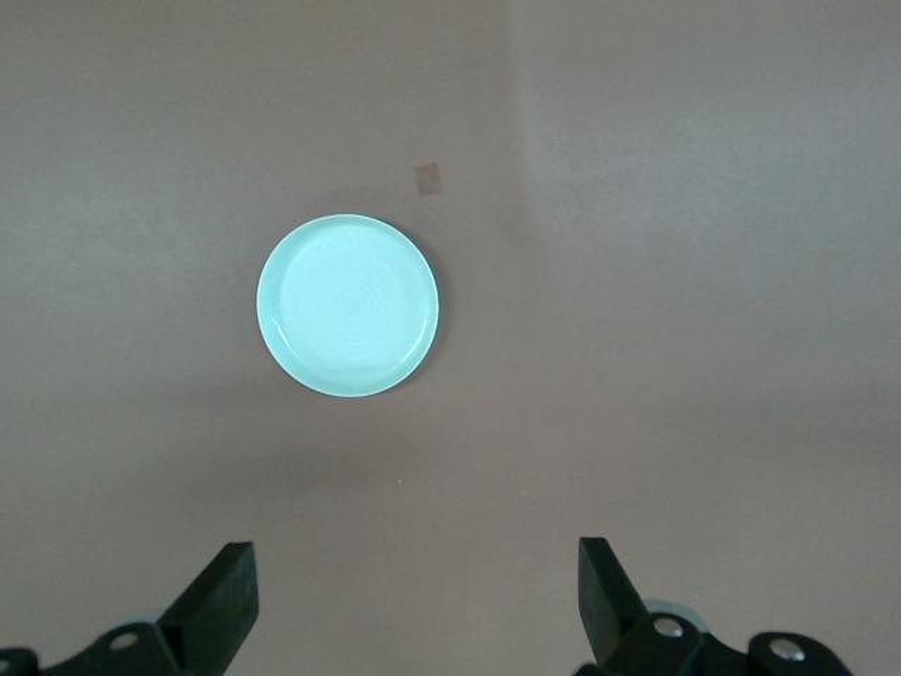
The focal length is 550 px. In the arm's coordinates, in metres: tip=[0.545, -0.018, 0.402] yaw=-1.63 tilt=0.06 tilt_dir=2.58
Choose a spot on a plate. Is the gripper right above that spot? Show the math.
Plate: pixel (345, 292)
Where the gripper would land: (457, 347)
Offset right in the picture ~ -0.114 m
Offset up in the picture ~ 0.059 m
Picture right, in the arm's axes = (cos(yaw), sin(yaw)) = (cos(-1.63), sin(-1.63)) = (-0.059, -0.998)
Picture up, in the arm's axes = (-sin(yaw), cos(yaw)) = (0.998, -0.059)
Move = offset right * picture right + offset up * picture up = -0.114 * (-0.059, -0.998) + 0.059 * (0.998, -0.059) = (0.066, 0.110) m
New position = tip + move = (0.545, -0.018) + (0.066, 0.110) = (0.611, 0.092) m
Length of the move = sqrt(0.066**2 + 0.110**2) = 0.128 m
Lined up (within 0.02 m)? 0.128 >= 0.02, so no
